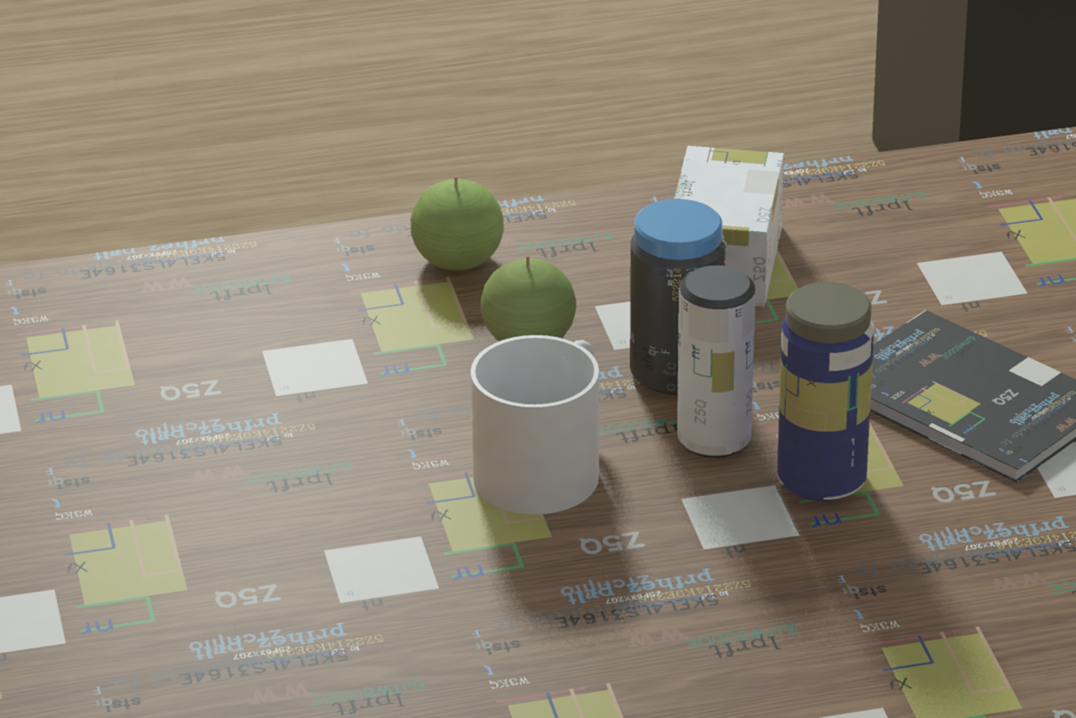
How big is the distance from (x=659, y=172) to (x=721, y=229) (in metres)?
1.742

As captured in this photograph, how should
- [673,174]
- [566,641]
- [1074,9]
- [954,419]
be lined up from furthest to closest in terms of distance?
[673,174] → [1074,9] → [954,419] → [566,641]

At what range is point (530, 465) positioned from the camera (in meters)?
2.645

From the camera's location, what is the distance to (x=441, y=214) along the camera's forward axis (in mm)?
2891

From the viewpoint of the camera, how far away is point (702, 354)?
2671 millimetres

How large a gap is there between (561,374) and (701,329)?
11.1 centimetres

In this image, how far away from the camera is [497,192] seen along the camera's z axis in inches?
174.78

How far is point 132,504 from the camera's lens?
2.682m

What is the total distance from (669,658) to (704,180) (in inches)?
19.93

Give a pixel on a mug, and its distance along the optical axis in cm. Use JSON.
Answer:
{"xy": [535, 424], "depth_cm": 262.5}

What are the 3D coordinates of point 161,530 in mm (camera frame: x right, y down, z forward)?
(-262, 120, 2656)

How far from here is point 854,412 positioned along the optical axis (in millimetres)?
2635

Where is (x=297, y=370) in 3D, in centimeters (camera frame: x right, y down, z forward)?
(-17.8, 0.8, 282.0)

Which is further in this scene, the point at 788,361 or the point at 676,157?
the point at 676,157

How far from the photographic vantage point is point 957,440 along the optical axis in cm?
271.8

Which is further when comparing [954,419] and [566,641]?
[954,419]

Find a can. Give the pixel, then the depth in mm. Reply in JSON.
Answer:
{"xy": [715, 361], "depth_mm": 2671}

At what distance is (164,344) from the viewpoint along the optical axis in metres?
2.850

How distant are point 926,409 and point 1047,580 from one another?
0.659 feet
